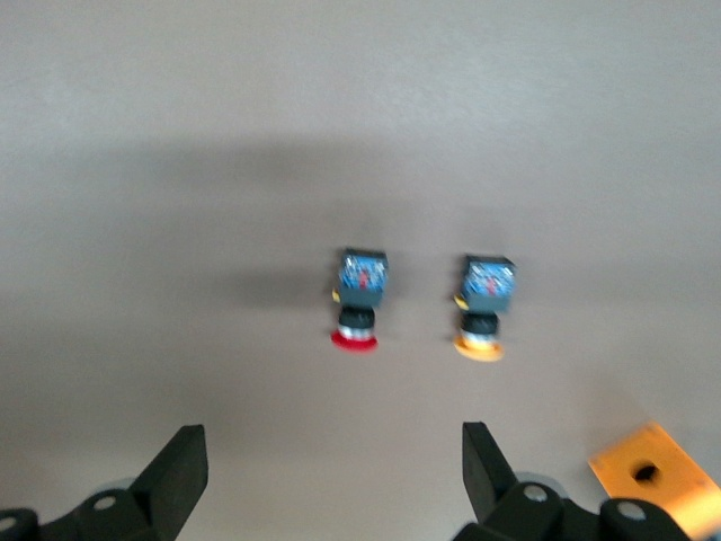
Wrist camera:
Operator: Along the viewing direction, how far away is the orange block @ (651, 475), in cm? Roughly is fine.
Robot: Roughly 36 cm from the viewpoint.
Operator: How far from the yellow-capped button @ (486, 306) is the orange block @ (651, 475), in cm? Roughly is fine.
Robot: About 21 cm apart.
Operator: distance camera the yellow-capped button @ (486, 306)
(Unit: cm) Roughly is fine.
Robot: Around 33 cm.
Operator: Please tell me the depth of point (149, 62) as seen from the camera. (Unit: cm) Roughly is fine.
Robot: Somewhere near 30 cm.
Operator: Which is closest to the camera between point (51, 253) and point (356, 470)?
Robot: The nearer one is point (51, 253).
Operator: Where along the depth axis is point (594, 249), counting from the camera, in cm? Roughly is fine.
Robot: Approximately 34 cm.
